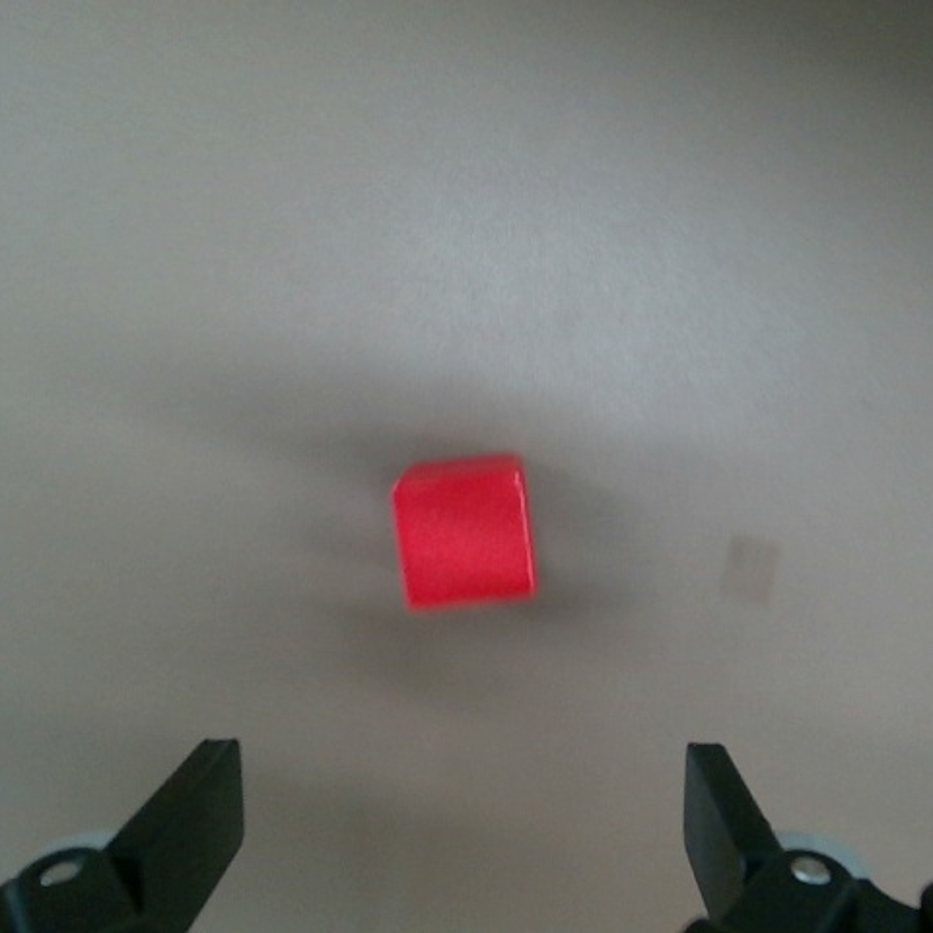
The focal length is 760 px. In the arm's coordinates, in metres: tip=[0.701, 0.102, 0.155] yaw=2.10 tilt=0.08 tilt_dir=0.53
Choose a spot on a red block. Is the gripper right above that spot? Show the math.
Red block: pixel (463, 531)
Where the gripper would land: (485, 587)
Offset right in the image ≈ -0.008 m
Offset up in the image ≈ 0.022 m
Image right, in the arm's axes = (cos(yaw), sin(yaw)) = (cos(2.10), sin(2.10)) = (-0.505, 0.863)
Image up, in the arm's axes = (-sin(yaw), cos(yaw)) = (-0.863, -0.505)
Move = offset right * image right + offset up * image up = -0.008 * (-0.505, 0.863) + 0.022 * (-0.863, -0.505) = (-0.015, -0.018) m
Target = tip + move = (0.701, 0.102) + (-0.015, -0.018) = (0.686, 0.084) m
Distance to move = sqrt((-0.015)^2 + (-0.018)^2) = 0.023 m
Lined up (within 0.02 m)? 0.023 >= 0.02, so no
